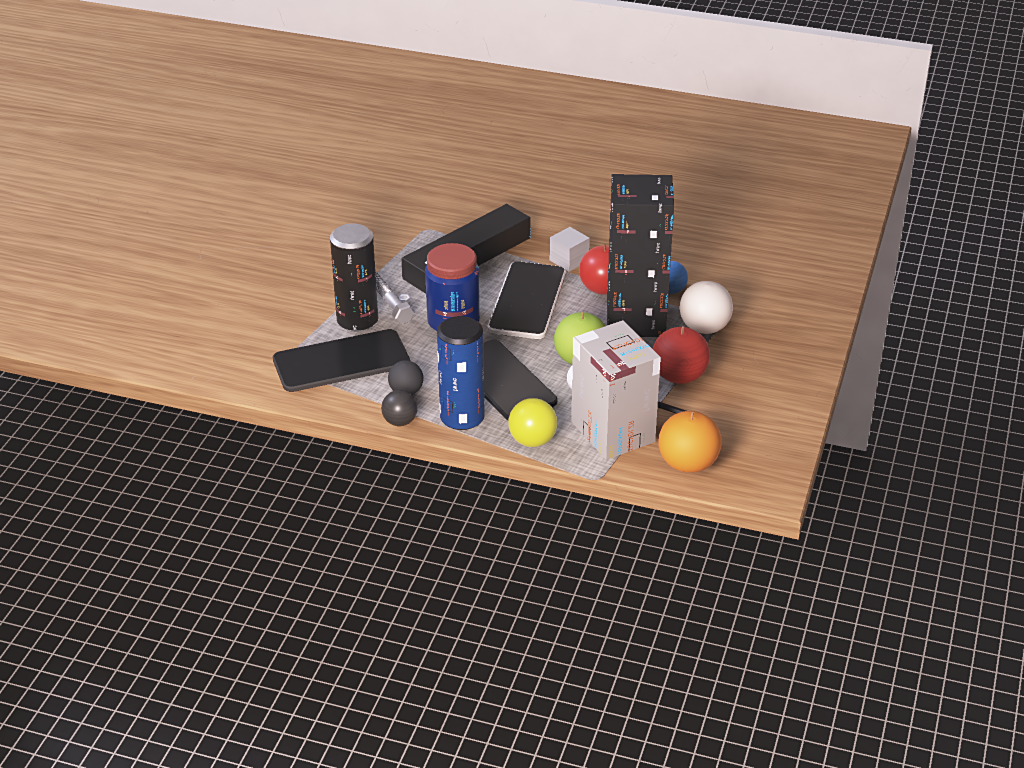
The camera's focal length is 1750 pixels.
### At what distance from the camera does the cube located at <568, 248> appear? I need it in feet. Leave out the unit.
7.6

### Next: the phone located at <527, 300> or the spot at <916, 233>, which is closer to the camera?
phone located at <527, 300>

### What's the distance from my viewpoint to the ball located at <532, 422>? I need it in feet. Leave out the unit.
6.6

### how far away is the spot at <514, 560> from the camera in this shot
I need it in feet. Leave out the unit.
9.2

